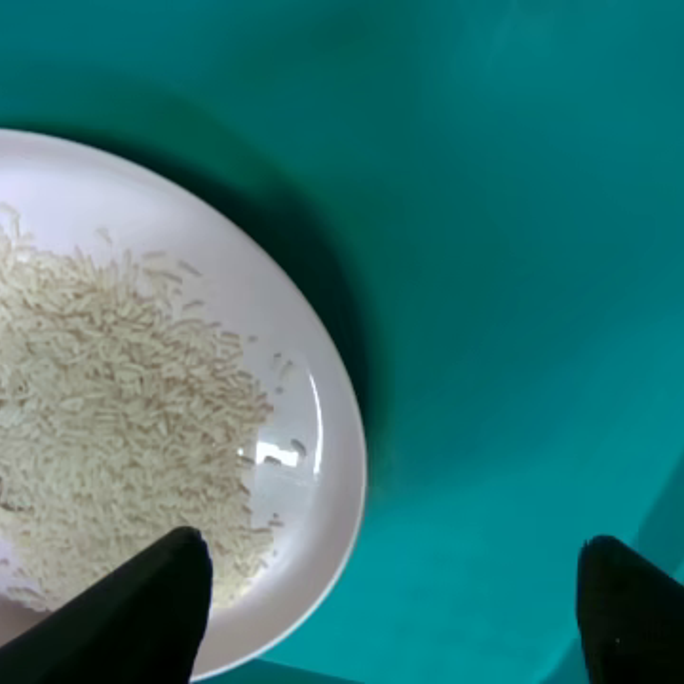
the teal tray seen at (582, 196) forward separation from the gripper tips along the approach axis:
10.6 cm
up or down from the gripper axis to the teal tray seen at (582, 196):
Up
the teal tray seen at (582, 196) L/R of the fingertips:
Right
